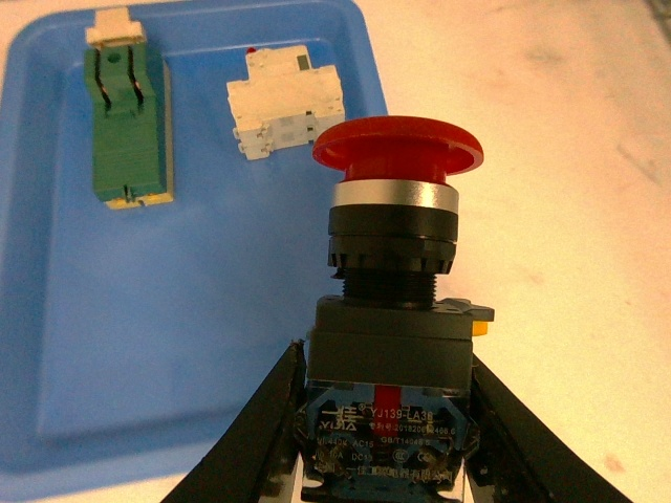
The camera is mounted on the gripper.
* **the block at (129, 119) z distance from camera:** 0.276 m
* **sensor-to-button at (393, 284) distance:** 0.084 m
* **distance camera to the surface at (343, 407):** 0.081 m
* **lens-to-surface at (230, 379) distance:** 0.254 m
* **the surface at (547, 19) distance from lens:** 0.364 m
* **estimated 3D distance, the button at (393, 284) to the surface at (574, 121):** 0.324 m
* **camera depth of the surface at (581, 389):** 0.262 m
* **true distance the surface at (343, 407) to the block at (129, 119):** 0.268 m
